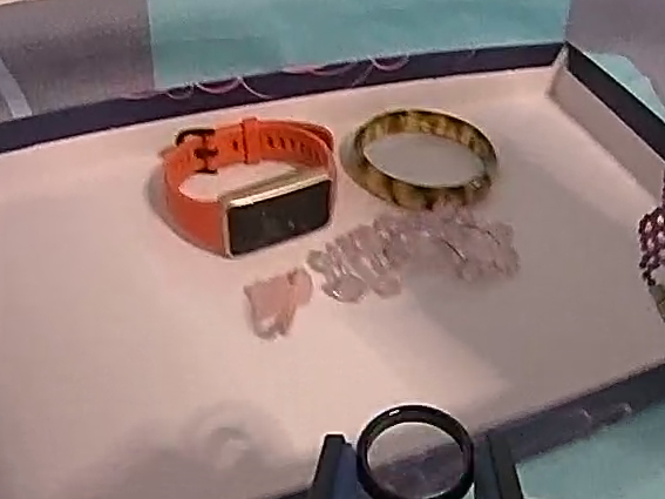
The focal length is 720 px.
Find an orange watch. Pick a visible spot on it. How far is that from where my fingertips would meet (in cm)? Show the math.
Where the fingertips would meet: pixel (409, 461), depth ~ 13.1 cm
Orange watch: pixel (257, 217), depth ~ 24.4 cm
Ahead = object depth - fingertip depth = 24.4 - 13.1 = 11.3 cm
Right of the fingertips ~ -5.2 cm
Down from the fingertips ~ -5.4 cm
Straight-line distance = sqrt(ahead**2 + right**2 + down**2) = sqrt(11.3**2 + (-5.2)**2 + (-5.4)**2) = 13.6 cm
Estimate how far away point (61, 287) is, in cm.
23.0
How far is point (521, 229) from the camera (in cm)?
28.3
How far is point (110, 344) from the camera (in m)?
0.22
